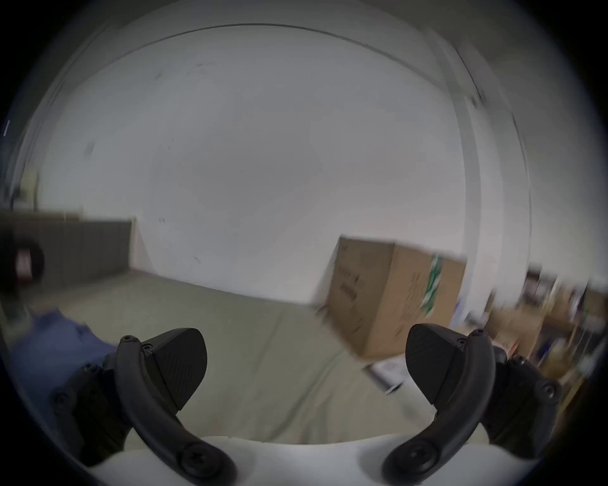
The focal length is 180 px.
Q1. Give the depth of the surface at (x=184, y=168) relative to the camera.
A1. 39.4 inches

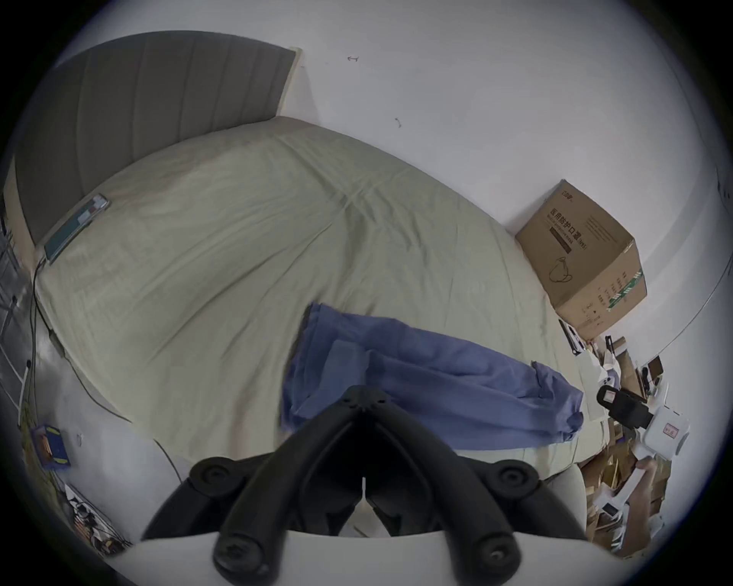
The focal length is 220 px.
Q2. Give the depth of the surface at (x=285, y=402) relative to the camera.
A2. 6.7 inches

